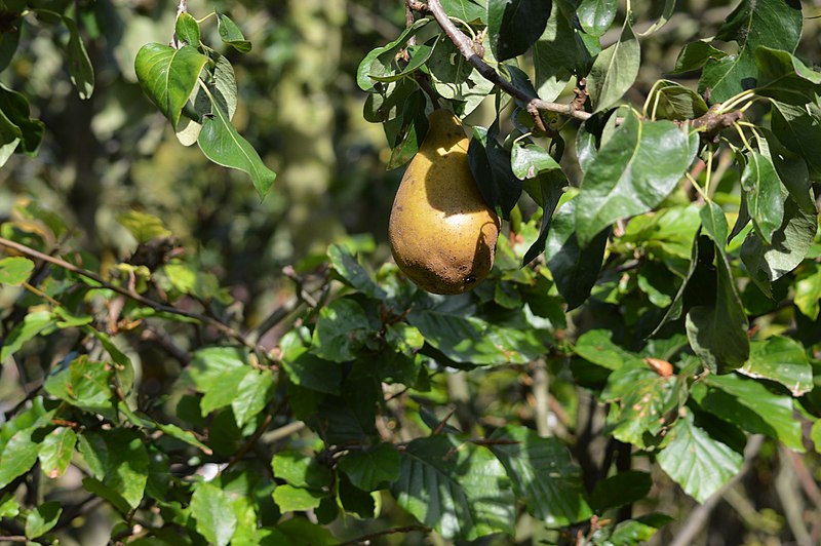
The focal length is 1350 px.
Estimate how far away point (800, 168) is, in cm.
68.1
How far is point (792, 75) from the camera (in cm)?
63.7
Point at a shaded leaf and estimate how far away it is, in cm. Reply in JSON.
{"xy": [631, 173], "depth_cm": 59.7}
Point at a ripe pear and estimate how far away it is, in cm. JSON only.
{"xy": [441, 215], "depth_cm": 72.6}
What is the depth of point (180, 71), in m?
0.707
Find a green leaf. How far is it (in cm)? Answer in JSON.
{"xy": [718, 308], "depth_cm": 65.4}
